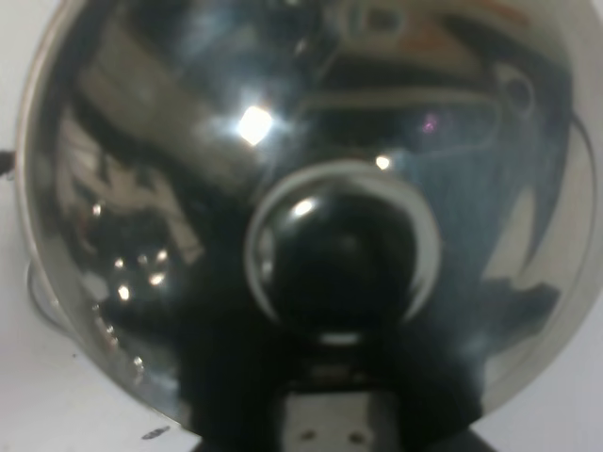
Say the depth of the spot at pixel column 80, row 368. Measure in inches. Roughly 10.2 in from the viewpoint.
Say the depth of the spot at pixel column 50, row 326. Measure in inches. Roughly 9.1 in from the viewpoint.
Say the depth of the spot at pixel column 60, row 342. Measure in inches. Roughly 9.5 in from the viewpoint.
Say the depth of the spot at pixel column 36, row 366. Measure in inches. Roughly 9.6 in from the viewpoint.
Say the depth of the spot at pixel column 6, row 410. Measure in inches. Roughly 10.0 in from the viewpoint.
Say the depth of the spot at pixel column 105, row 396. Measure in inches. Roughly 11.1 in from the viewpoint.
